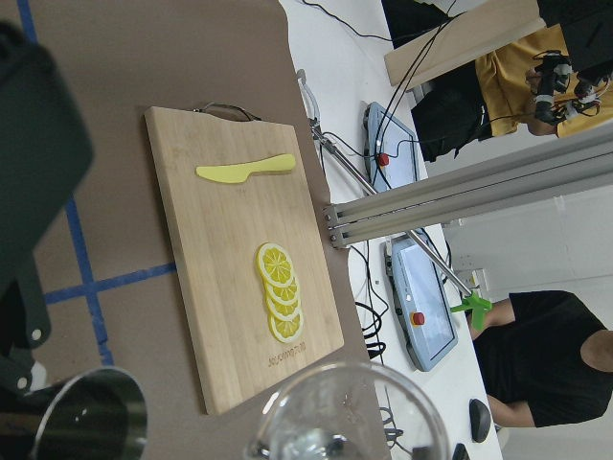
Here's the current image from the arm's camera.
I need to know which of pixel (x=587, y=256) and pixel (x=40, y=361) is farther from the camera. Answer: Pixel (x=587, y=256), by depth.
I need to know which of pixel (x=273, y=390) and pixel (x=301, y=68) is farther from the camera. Answer: Pixel (x=301, y=68), by depth.
I need to know which of pixel (x=271, y=283) and pixel (x=79, y=412) is farther from the camera. Answer: Pixel (x=271, y=283), by depth.
Tell me how far into the scene pixel (x=288, y=202) sits, measured from the camera. (Unit: centimetres) A rough figure will do. Answer: That's 60 cm.
Find the distance between pixel (x=288, y=202) and pixel (x=271, y=283). (Unit: centimetres) A rough figure will do. Answer: Close to 13 cm.
